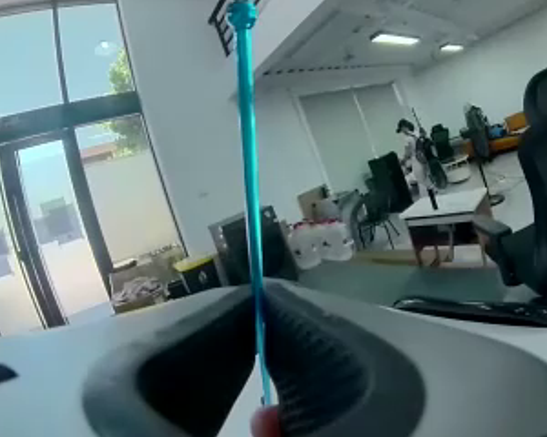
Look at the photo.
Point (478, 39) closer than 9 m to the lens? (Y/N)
Y.
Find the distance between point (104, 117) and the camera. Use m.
~2.85 m.
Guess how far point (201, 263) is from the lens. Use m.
~2.84 m.
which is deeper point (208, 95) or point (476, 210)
Point (208, 95).
